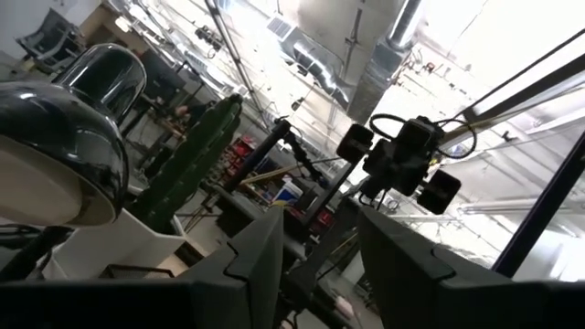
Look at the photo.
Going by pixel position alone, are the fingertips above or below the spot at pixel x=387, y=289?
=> above
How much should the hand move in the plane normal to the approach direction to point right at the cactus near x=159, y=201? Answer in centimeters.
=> left: 20.9, down: 13.9
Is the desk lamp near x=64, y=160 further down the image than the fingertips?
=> no
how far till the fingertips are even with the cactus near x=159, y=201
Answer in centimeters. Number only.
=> 29.1
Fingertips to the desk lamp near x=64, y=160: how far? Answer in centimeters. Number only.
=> 16.6
